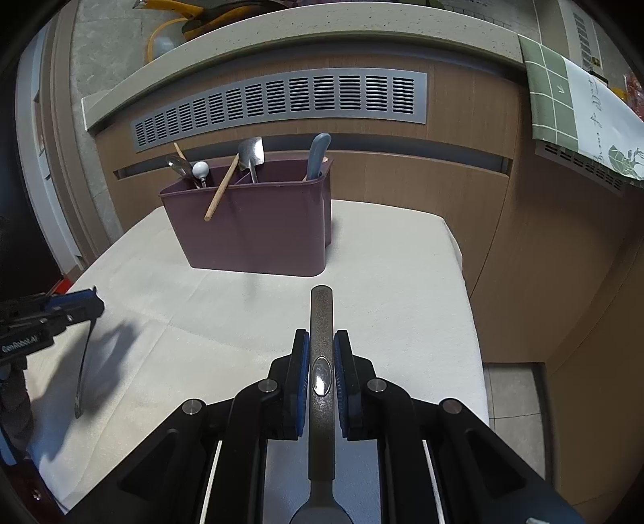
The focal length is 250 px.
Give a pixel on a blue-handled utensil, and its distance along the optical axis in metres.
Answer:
(318, 155), 0.178 metres

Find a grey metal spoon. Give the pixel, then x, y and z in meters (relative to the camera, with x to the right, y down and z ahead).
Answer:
[322, 310], at (0.001, 0.019, 0.134)

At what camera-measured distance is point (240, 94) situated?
11.96 inches

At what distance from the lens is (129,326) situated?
212 mm

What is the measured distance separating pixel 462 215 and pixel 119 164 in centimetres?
76.5

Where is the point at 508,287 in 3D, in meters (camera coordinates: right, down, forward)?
(0.383, 0.026, 0.400)

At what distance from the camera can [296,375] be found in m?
0.087

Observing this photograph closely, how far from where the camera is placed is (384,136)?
311 mm

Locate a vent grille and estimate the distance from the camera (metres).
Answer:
(282,105), 0.308 metres

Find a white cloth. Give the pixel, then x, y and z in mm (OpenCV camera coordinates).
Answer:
(382, 274), at (66, 0, 257)

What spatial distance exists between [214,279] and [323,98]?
286 millimetres

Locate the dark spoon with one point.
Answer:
(83, 371)

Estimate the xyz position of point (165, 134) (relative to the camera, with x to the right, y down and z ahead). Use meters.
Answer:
(-0.307, -0.278, 0.366)

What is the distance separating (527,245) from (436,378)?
14.27 inches

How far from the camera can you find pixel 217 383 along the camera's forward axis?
0.557ft

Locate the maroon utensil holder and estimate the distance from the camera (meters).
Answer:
[258,238], 0.238 meters

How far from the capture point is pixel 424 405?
7.3cm

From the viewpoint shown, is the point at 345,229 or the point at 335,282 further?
the point at 345,229

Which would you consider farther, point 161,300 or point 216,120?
point 216,120

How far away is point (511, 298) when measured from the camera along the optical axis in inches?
16.18

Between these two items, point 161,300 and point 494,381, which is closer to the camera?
point 161,300

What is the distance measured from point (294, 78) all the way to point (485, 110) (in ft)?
0.918

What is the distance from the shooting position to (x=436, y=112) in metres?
0.264
